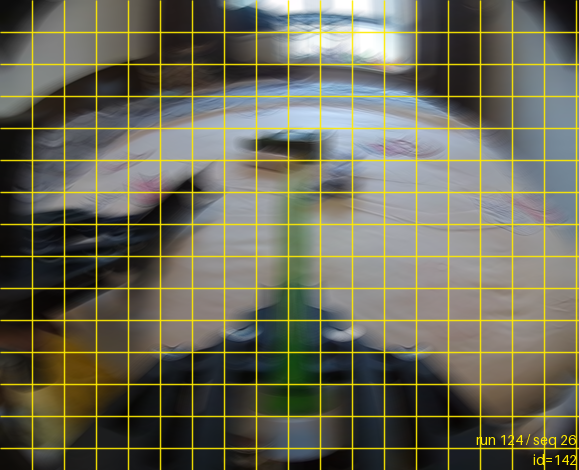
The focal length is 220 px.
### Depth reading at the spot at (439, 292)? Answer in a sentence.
Relative to the camera, the spot at (439, 292) sits at a depth of 128 mm.

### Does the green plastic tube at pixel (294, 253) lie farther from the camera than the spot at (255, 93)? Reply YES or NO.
NO

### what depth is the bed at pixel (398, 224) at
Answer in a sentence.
The bed at pixel (398, 224) sits 179 mm from the camera.

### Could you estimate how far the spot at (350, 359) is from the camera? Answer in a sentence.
The estimated depth of the spot at (350, 359) from the camera is 67 mm.

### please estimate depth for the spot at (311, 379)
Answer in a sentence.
The distance between the lens and the spot at (311, 379) is 75 mm.

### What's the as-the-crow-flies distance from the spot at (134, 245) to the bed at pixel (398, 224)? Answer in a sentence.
Going straight from the spot at (134, 245) to the bed at pixel (398, 224) covers 215 mm.

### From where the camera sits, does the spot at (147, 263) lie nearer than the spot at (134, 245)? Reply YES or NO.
NO

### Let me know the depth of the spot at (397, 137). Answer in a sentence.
The spot at (397, 137) has a depth from the camera of 346 mm.

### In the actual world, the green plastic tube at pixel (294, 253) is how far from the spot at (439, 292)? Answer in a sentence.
Measured point to point, the green plastic tube at pixel (294, 253) and the spot at (439, 292) are 109 mm apart.

